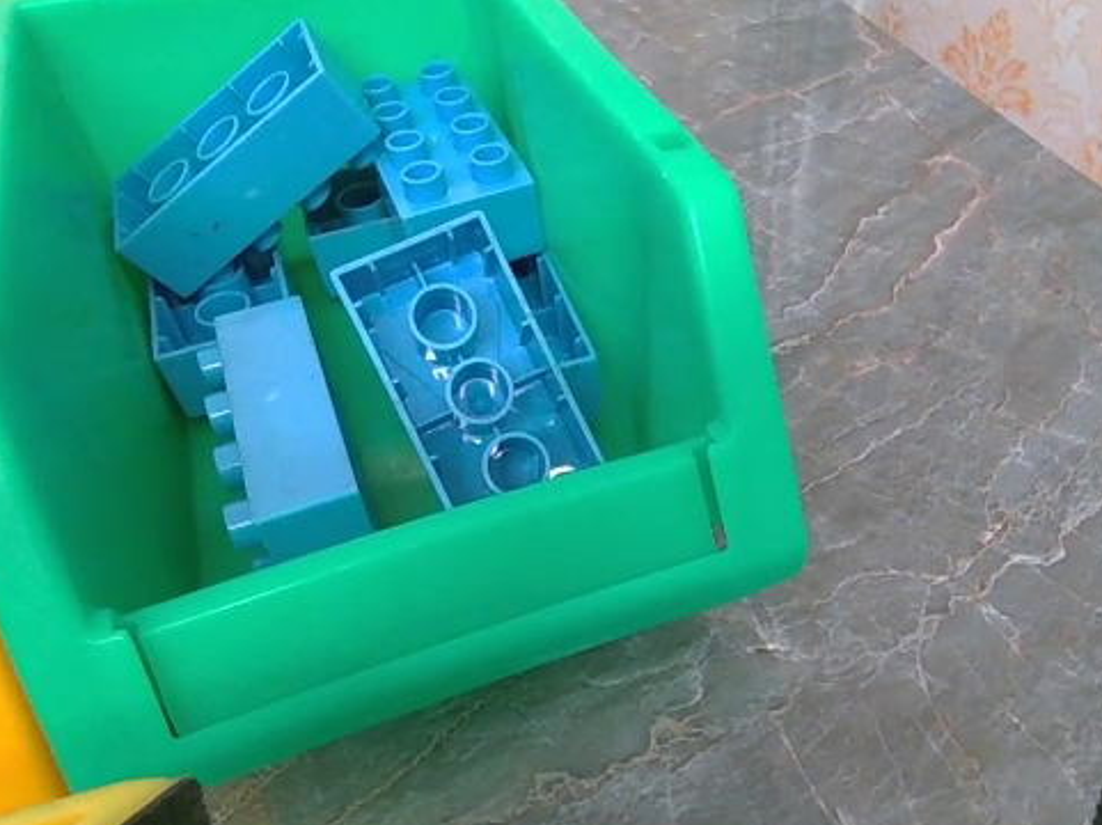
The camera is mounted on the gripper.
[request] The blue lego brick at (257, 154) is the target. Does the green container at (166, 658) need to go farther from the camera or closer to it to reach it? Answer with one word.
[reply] Farther.
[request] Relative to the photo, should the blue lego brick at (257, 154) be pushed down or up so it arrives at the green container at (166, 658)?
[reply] Down.
